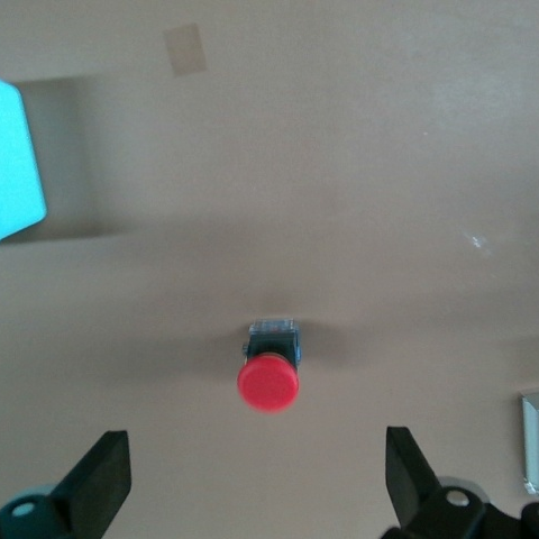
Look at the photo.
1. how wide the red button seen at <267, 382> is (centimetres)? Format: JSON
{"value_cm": 3.9}
